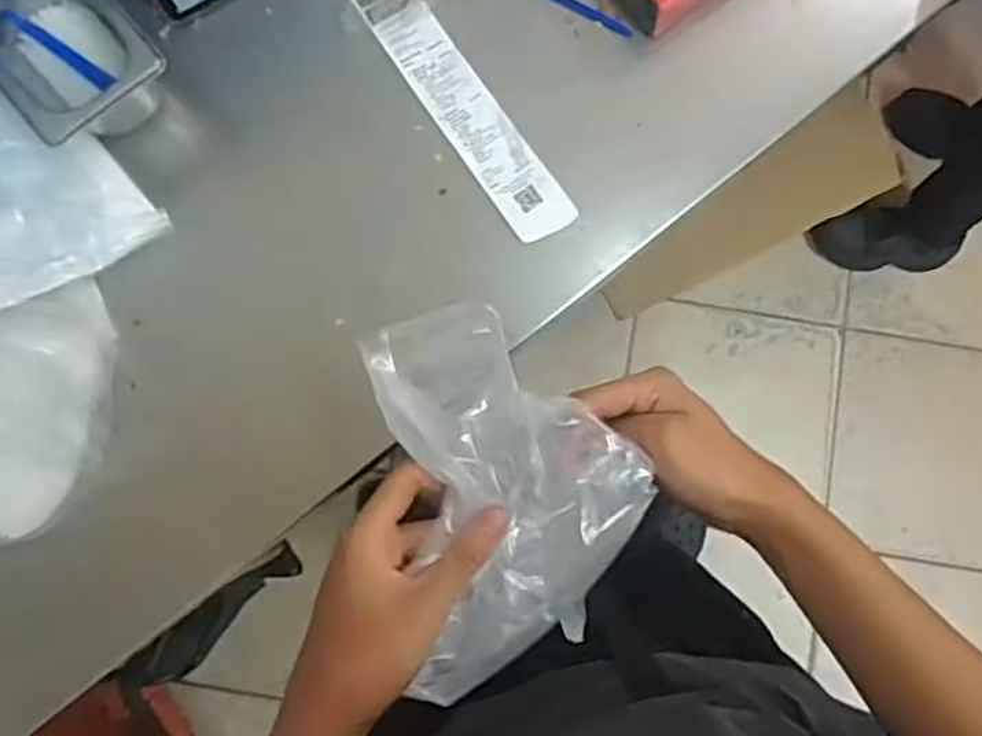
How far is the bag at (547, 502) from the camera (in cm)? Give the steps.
Edges: (460, 302), (460, 700)
True size ≈ 22.4 cm
Apparent size = 700 − 302 = 398 px
Focal length ≈ 820 px
Distance from the camera = focal length × true size ÷ apparent size = 820 × 22.4 ÷ 398 = 46.2 cm
